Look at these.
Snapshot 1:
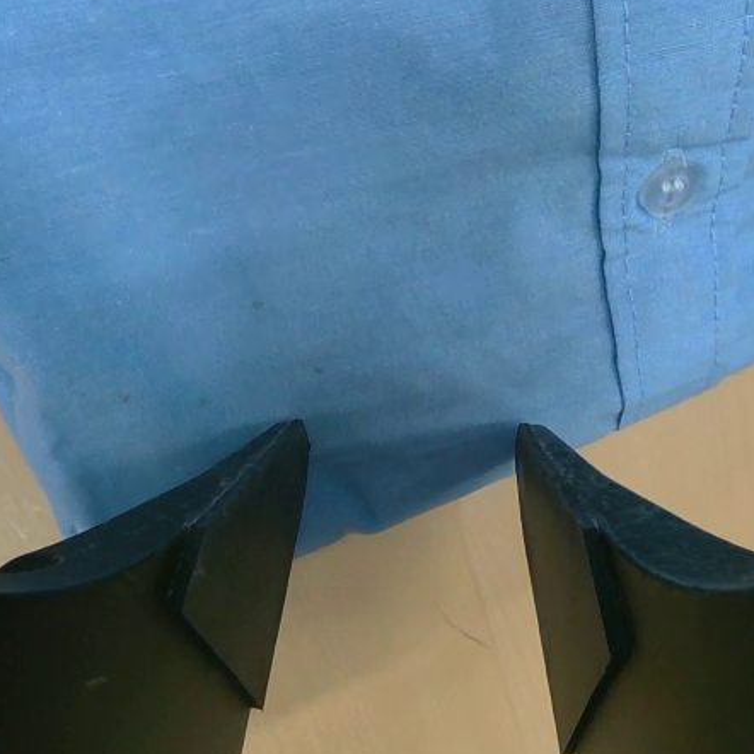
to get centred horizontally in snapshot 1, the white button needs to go left.
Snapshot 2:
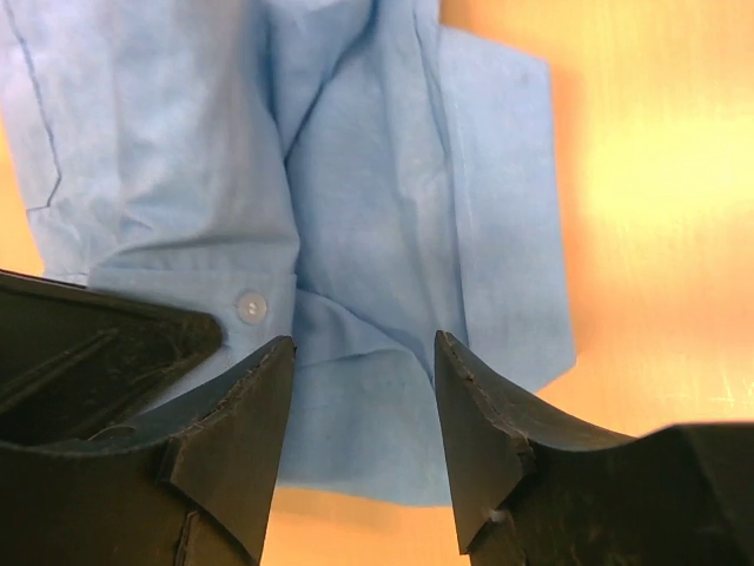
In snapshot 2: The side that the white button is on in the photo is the left.
